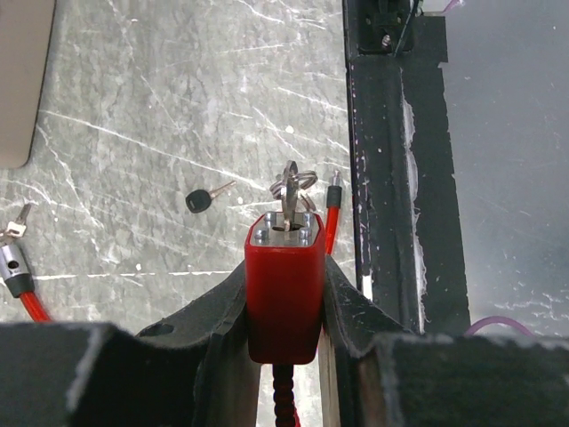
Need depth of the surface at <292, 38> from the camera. approx. 50.0 centimetres
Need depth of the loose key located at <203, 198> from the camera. approx. 46.7 centimetres
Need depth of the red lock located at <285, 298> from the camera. approx. 8.7 centimetres
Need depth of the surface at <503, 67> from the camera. approx. 46.2 centimetres
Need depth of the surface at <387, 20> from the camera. approx. 47.9 centimetres
